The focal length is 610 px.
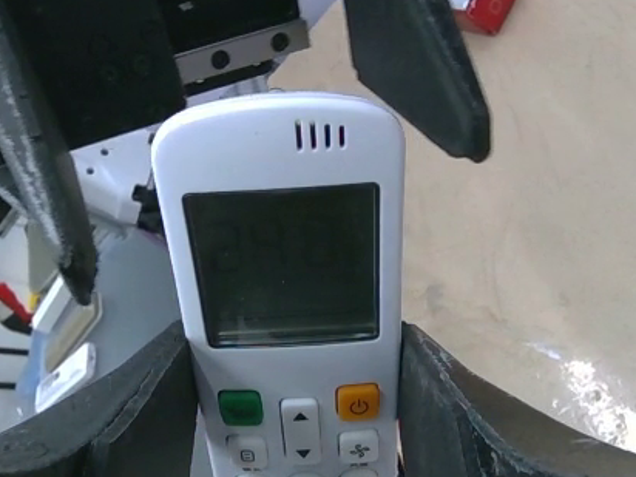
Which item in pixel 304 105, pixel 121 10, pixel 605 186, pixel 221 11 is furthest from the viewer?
pixel 605 186

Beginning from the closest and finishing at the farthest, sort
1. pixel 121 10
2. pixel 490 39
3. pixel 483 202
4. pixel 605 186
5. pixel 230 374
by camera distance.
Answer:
1. pixel 230 374
2. pixel 121 10
3. pixel 605 186
4. pixel 483 202
5. pixel 490 39

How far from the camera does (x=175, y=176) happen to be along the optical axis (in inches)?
4.25

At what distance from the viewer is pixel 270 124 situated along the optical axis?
0.105m

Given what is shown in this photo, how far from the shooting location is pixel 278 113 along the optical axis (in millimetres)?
104

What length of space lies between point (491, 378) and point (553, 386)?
40mm

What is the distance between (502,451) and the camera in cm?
6.8

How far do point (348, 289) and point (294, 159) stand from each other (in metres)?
0.028

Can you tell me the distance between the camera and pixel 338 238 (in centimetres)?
11.2

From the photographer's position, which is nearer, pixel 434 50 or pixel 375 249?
pixel 375 249

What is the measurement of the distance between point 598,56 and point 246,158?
371 millimetres

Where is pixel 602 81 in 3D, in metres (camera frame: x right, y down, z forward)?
(0.183, -0.101, 0.394)

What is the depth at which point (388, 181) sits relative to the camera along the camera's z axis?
0.359 feet

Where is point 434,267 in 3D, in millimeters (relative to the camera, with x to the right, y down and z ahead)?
(83, 21, 436)

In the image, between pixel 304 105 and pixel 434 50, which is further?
pixel 434 50

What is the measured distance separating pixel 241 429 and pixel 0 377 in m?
2.465

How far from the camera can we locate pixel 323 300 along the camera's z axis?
119 mm

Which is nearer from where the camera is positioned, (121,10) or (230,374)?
(230,374)

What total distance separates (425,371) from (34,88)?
0.104 metres

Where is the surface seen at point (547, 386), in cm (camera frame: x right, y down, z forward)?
(13.0, 8.4, 34.4)

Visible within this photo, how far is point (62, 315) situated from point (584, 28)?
769 mm

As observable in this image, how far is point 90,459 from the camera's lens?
0.218ft

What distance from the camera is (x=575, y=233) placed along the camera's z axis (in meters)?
0.368
